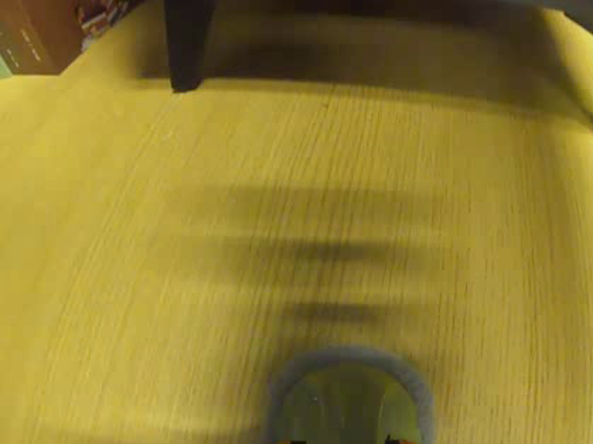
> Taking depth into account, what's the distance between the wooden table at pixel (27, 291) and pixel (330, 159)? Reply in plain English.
The vector from the wooden table at pixel (27, 291) to pixel (330, 159) has a length of 20.8 cm.
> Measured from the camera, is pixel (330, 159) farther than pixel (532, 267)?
yes
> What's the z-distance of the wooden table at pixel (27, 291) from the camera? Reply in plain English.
Measured from the camera, the wooden table at pixel (27, 291) is 25.0 cm away.
